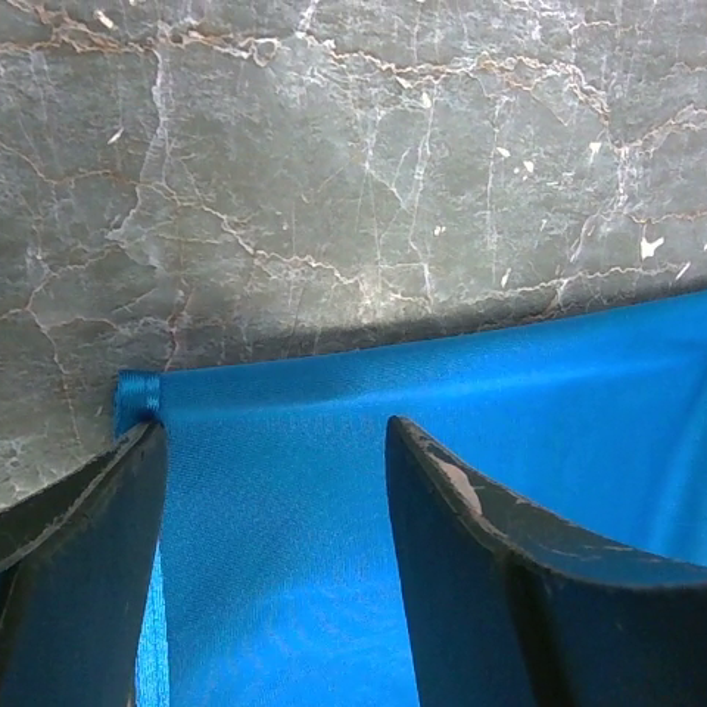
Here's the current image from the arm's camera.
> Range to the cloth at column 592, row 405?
About 218 mm from the camera.
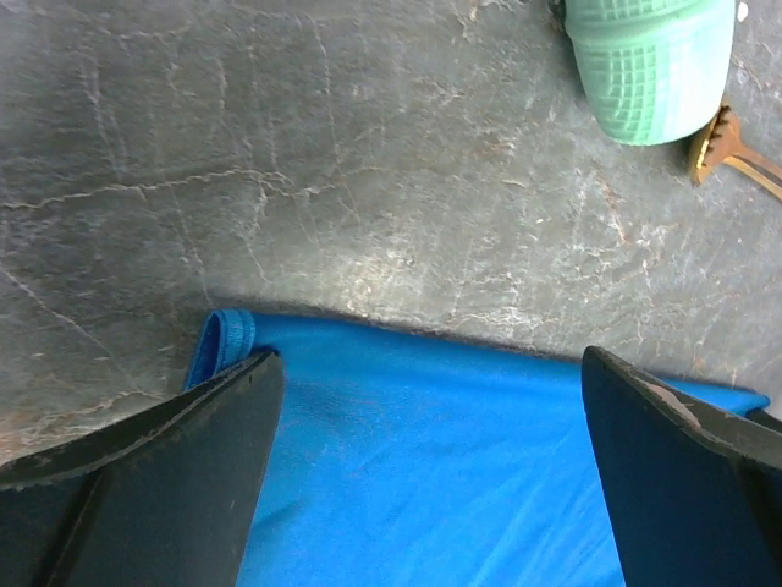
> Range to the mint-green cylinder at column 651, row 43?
About 136 mm from the camera.
